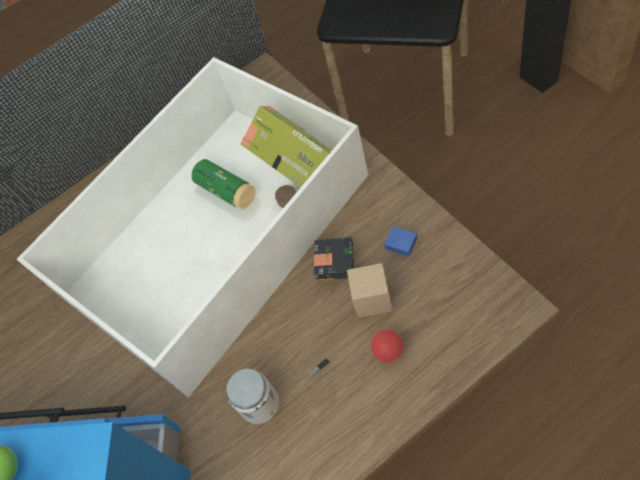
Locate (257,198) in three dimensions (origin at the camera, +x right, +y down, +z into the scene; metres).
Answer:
(-0.139, -0.092, 1.530)

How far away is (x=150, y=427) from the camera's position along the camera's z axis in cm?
122.1

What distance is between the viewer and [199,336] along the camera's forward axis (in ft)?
4.120

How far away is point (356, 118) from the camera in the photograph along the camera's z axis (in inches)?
101.09

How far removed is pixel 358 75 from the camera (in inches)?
105.22

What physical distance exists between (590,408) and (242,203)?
1.138 m

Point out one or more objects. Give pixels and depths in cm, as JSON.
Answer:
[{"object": "block", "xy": [400, 241], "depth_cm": 138.6}]

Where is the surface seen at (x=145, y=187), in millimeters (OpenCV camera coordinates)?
(-391, -118, 1546)

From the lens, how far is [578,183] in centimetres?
225.8

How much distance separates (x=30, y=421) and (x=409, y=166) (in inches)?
59.28

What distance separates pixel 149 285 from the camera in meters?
1.469

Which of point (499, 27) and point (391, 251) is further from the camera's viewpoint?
point (499, 27)

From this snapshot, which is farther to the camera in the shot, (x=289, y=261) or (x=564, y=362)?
(x=564, y=362)

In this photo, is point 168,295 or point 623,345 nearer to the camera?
point 168,295

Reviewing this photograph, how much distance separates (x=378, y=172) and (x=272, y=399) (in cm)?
55.3

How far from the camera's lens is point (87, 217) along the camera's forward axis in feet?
4.744

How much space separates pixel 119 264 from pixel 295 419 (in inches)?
21.20

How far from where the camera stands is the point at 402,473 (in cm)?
190.8
